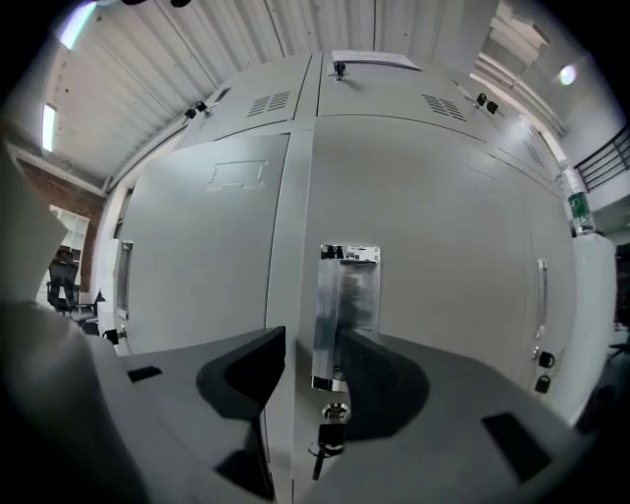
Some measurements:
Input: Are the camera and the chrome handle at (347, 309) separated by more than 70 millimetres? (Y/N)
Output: Y.
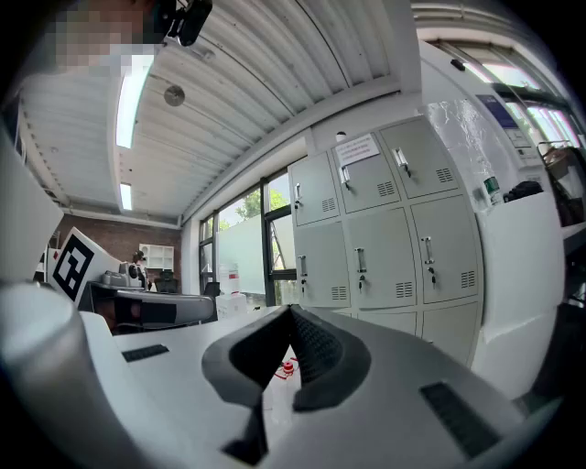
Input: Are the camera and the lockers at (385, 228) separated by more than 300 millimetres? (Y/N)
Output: Y.
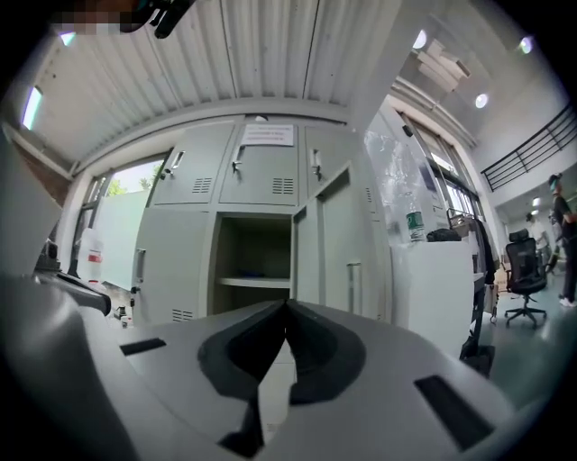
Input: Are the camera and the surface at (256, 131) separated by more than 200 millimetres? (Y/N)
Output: Y.
